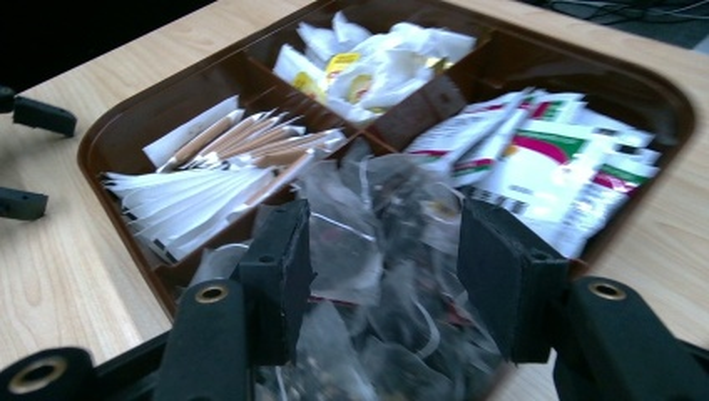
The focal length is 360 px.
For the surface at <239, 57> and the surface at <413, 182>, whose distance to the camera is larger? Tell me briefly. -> The surface at <239, 57> is the farther one.
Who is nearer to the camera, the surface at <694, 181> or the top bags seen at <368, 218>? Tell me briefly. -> The top bags seen at <368, 218>, it seems.
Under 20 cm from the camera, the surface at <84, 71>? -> nope
